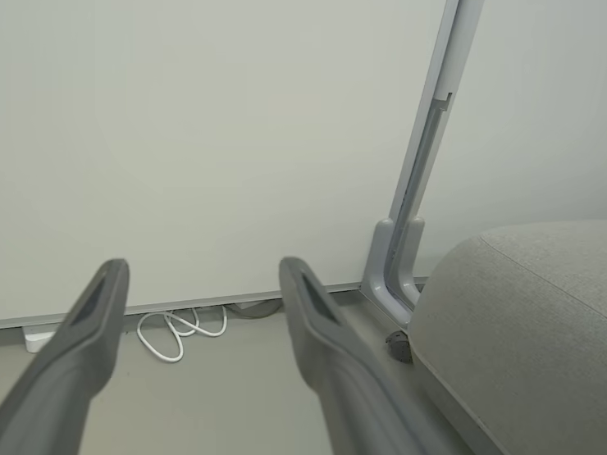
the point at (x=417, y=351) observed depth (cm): 72.9
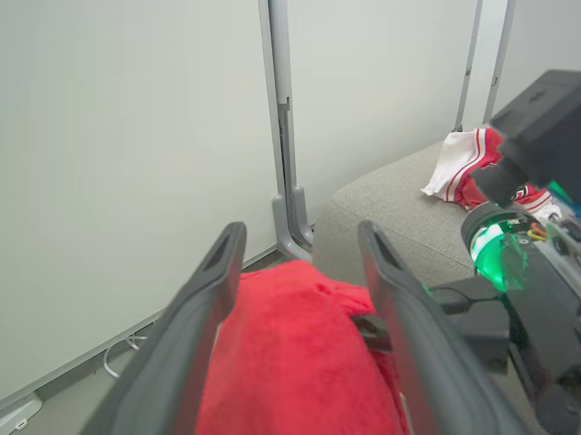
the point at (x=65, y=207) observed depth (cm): 54.6
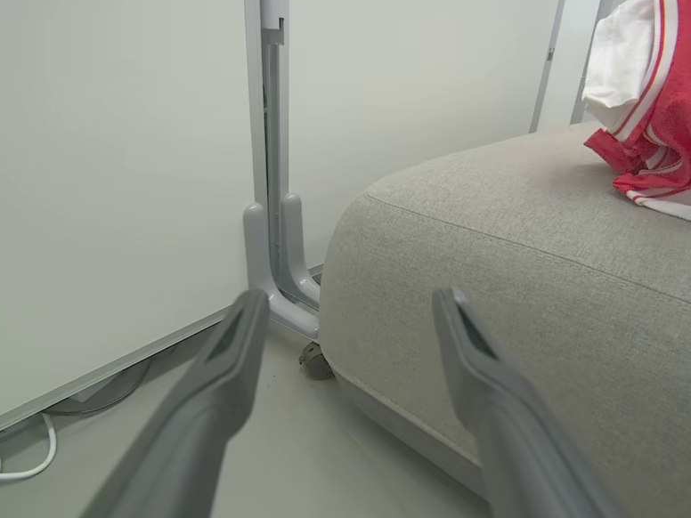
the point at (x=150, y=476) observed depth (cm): 6.1
